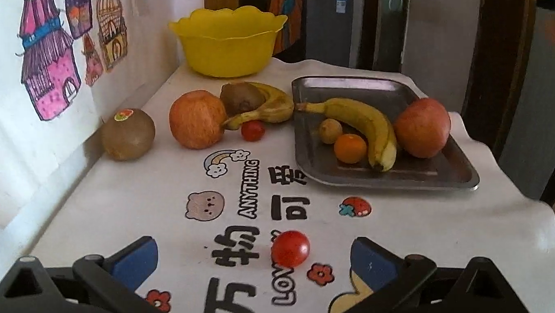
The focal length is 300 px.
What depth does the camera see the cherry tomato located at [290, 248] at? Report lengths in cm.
18.6 cm

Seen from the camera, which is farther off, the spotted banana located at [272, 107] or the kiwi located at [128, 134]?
the spotted banana

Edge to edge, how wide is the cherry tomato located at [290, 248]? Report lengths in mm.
26 mm

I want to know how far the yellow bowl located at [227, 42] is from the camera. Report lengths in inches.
17.8 in

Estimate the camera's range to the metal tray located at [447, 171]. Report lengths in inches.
11.1 in

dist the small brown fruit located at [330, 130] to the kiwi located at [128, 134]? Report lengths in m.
0.211 m

